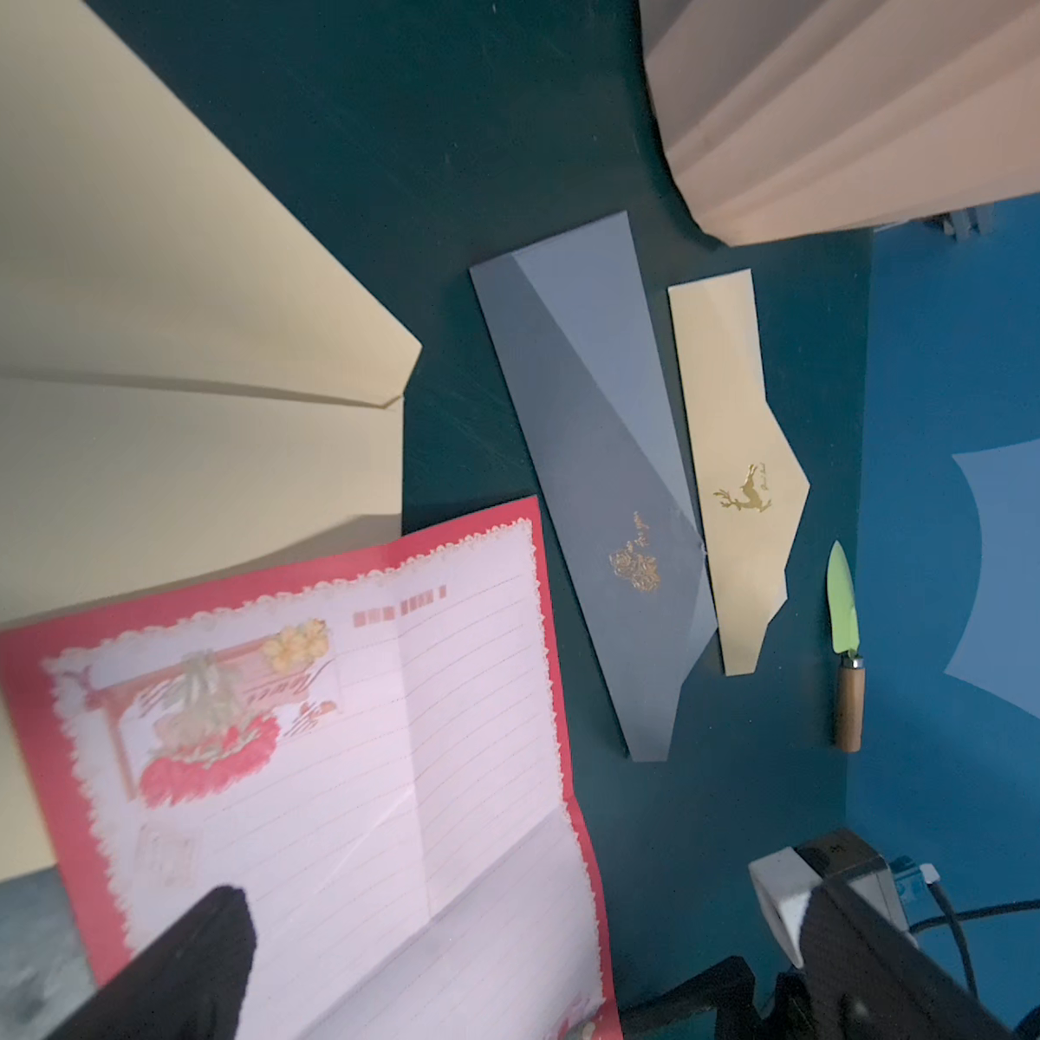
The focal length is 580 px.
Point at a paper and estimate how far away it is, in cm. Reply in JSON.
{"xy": [753, 485], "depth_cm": 31.7}
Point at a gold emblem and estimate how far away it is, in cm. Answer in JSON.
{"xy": [637, 565], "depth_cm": 22.8}
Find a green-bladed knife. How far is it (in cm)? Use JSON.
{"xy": [840, 582], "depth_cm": 52.8}
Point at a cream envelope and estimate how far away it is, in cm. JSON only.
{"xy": [54, 377], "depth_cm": 11.6}
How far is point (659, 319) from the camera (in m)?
0.288
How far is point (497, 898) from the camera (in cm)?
22.0
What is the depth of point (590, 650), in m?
0.260
